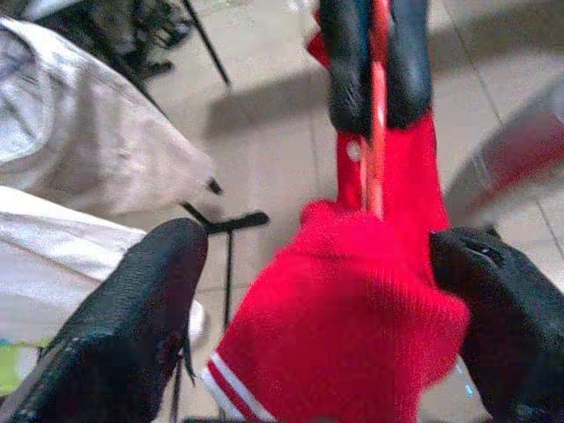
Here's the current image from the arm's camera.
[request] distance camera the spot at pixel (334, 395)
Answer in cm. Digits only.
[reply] 7.9
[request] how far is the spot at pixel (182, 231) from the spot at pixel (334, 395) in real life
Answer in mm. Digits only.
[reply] 53
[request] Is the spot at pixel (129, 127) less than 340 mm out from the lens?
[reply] no
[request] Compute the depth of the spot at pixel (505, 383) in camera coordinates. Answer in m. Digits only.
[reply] 0.067
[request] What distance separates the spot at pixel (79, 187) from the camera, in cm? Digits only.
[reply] 63.3
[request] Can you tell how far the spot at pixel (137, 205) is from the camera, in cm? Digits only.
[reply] 75.2
